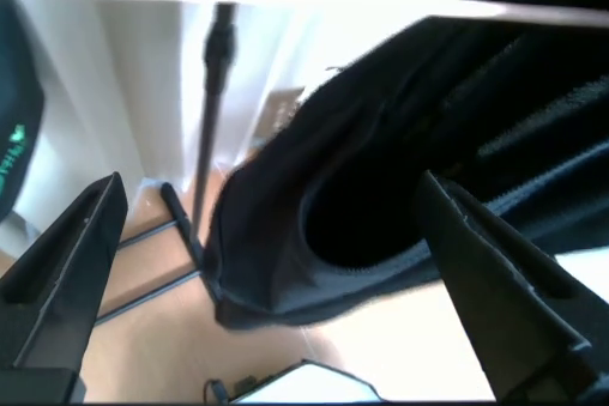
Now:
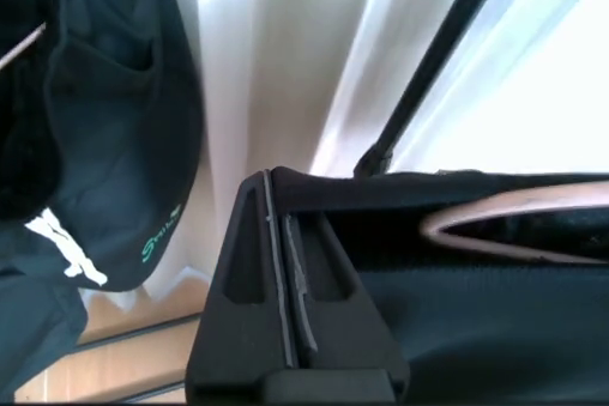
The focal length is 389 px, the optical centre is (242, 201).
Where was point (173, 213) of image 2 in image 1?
[14, 137]
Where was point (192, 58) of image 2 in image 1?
out of view
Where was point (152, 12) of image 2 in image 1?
out of view
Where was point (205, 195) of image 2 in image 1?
[71, 118]
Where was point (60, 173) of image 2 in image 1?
out of view
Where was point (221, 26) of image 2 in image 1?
out of view
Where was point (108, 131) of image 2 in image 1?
out of view
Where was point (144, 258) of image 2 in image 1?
out of view
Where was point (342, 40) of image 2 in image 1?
out of view
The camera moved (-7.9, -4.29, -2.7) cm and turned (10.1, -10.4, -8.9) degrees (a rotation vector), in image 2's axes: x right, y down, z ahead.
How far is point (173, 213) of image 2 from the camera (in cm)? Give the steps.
Match in image 1: (14, 137)
Lens distortion: small
Without the rotation = (14, 137) rotated by (-10.1, 10.4, 8.9) degrees = (110, 182)
Shift in x = 110 - 173 = -63 px
Pixels from centre = 110 - 242 = -132 px
Depth = (focal length * move right - pixels from centre * move ahead) / shift = (389 * (-7.9) - (-132) * (-2.7)) / (-63) = (-3073.1 - 356.4) / (-63) = -3429.5 / (-63) = 54.4 cm
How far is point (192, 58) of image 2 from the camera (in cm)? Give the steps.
Match in image 1: out of view, so can't triangulate
Depth ≈ 42.6 cm
